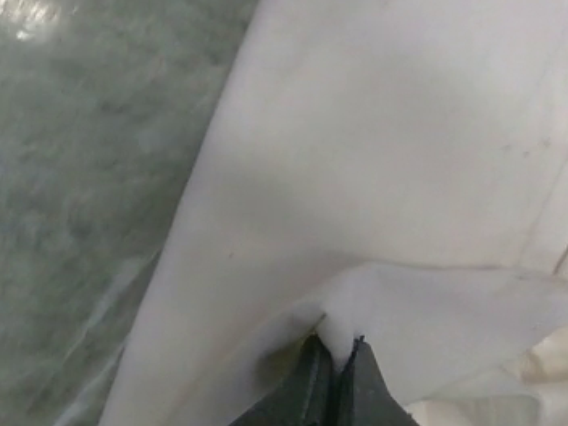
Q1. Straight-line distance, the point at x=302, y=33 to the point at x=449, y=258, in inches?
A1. about 3.5 inches

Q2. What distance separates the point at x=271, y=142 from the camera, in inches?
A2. about 7.6 inches

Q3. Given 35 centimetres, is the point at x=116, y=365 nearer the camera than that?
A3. yes

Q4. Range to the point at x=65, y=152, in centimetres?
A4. about 17.6 centimetres

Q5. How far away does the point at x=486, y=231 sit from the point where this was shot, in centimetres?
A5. about 22.0 centimetres

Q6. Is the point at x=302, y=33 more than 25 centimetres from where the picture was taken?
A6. no

